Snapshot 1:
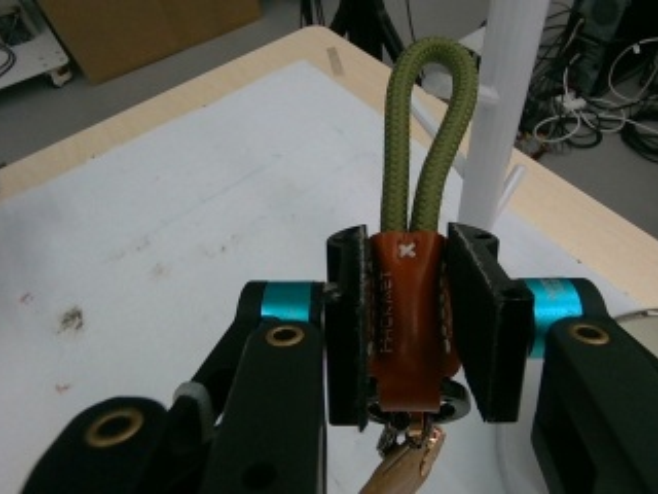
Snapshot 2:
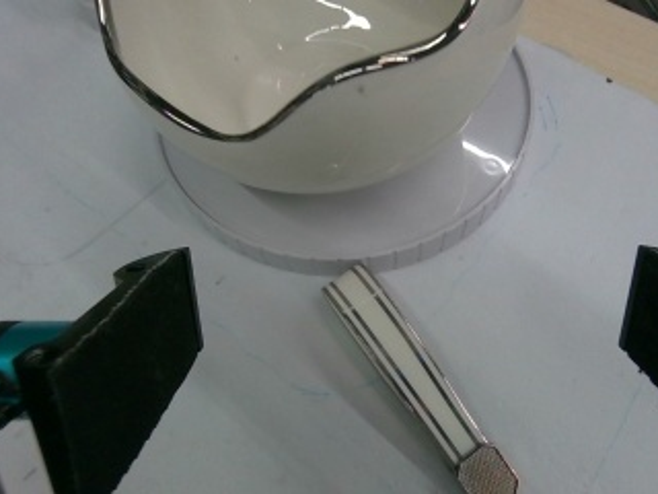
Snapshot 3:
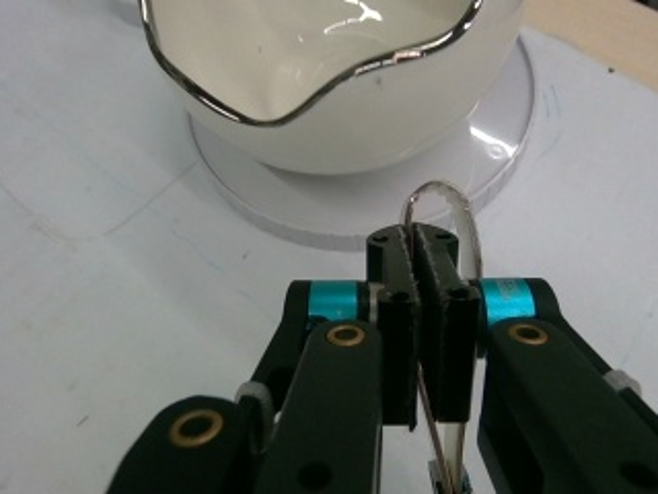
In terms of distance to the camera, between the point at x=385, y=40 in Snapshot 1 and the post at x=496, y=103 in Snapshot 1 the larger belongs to the point at x=385, y=40 in Snapshot 1.
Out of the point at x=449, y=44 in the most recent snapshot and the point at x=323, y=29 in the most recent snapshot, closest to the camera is the point at x=449, y=44 in the most recent snapshot.
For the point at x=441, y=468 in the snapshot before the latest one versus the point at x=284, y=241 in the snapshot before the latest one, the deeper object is the point at x=284, y=241 in the snapshot before the latest one.
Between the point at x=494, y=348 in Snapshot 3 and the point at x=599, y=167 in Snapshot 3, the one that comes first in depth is the point at x=494, y=348 in Snapshot 3.
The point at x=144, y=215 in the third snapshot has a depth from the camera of 0.2m.
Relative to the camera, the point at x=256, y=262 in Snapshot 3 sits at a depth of 0.2m.
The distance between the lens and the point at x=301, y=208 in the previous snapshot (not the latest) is 0.2m.
